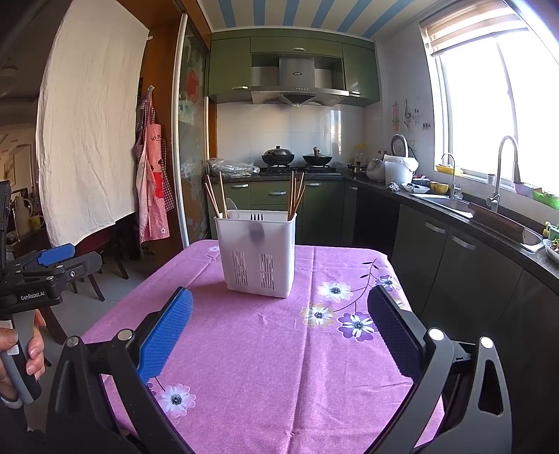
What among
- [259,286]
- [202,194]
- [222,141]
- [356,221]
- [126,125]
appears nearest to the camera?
[259,286]

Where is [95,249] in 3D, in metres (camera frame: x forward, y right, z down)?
(1.315, -1.527, 0.157)

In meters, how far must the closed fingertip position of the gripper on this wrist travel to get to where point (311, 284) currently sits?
0.34

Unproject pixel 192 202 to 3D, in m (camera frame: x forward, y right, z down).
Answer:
(1.559, -0.657, -0.219)

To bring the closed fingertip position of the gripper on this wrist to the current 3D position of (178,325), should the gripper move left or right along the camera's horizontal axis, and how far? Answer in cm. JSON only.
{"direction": "left", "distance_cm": 5.1}

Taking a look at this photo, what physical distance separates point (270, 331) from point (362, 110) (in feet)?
8.74

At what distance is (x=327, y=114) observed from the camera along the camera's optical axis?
2.19 m

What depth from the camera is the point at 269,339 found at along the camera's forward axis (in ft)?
1.00

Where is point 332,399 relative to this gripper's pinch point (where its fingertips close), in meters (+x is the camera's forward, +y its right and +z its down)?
(0.068, 0.066, 0.171)

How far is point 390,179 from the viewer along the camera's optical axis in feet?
4.32

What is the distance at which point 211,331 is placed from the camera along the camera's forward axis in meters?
0.32

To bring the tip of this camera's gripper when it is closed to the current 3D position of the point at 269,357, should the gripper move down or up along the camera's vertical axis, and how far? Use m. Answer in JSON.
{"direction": "down", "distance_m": 0.145}

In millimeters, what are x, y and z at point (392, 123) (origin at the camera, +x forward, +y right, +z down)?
(1749, 1151, -1076)

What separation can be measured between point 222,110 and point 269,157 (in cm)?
86.1

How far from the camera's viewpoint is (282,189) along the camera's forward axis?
74.52 inches

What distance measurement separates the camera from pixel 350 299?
0.39 m

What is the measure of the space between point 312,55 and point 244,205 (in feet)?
5.55

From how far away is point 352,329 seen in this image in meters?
0.32

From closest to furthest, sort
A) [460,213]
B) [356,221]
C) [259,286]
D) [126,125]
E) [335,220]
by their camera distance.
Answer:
[259,286]
[460,213]
[126,125]
[356,221]
[335,220]

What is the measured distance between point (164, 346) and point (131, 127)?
1.54m

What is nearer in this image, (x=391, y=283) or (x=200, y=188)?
(x=391, y=283)

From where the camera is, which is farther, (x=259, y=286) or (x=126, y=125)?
(x=126, y=125)

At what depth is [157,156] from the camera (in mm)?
1177

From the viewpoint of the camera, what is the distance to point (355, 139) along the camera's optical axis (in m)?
2.29

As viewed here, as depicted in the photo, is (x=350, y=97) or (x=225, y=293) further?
(x=350, y=97)

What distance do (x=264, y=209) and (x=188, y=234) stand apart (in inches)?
29.38

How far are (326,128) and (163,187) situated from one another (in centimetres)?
186.0
